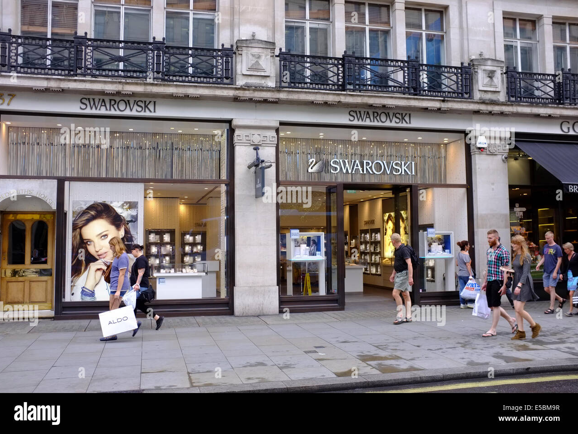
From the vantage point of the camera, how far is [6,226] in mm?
12650

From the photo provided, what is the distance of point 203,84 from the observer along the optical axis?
12921 mm

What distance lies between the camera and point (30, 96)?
12.3 metres

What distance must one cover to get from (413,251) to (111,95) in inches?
329

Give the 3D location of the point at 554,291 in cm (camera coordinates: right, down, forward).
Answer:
(690, 193, 1308)

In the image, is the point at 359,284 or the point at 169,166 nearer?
the point at 169,166

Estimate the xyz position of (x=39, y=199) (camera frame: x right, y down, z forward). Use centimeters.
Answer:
(-628, -45, 1263)

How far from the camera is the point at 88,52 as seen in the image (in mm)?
12604

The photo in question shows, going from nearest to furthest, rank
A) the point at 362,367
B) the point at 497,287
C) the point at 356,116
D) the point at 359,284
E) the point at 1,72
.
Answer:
the point at 362,367
the point at 497,287
the point at 1,72
the point at 356,116
the point at 359,284

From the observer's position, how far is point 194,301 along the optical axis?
1297 centimetres

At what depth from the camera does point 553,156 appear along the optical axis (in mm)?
15080

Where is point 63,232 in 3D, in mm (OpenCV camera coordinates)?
(-5503, 378, 12259)

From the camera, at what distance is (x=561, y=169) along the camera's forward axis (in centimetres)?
1460

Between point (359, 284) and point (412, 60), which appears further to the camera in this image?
point (359, 284)

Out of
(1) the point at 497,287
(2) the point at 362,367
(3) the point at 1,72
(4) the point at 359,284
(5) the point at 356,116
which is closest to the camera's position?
(2) the point at 362,367

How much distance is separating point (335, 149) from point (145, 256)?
6034mm

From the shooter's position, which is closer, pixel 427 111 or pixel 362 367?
pixel 362 367

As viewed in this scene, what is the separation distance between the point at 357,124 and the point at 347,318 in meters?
5.39

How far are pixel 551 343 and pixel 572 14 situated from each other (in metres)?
12.2

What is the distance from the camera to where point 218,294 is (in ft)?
43.4

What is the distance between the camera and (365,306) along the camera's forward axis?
14798 millimetres

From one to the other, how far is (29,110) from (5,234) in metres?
3.16

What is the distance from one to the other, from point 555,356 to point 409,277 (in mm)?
3774
